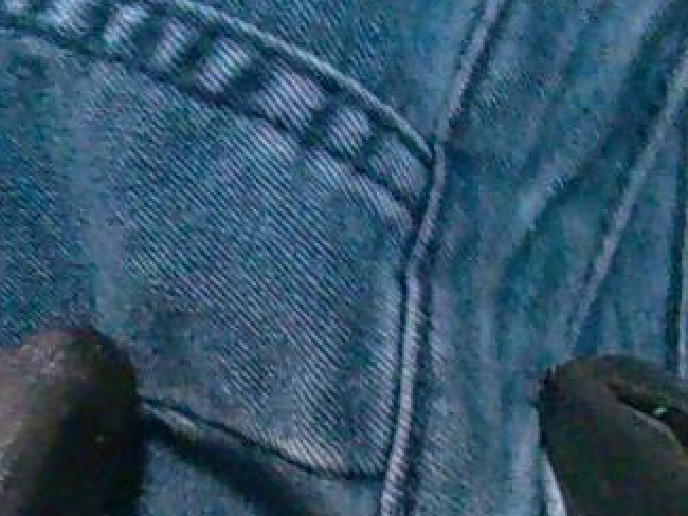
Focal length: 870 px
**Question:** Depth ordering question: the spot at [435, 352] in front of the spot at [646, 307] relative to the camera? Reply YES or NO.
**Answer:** YES

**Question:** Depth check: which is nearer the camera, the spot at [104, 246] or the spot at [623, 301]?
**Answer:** the spot at [104, 246]

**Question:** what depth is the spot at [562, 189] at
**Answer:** approximately 11.3cm

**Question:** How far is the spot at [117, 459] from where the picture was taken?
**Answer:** approximately 9.3cm

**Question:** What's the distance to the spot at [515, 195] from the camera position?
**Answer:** approximately 10.8cm

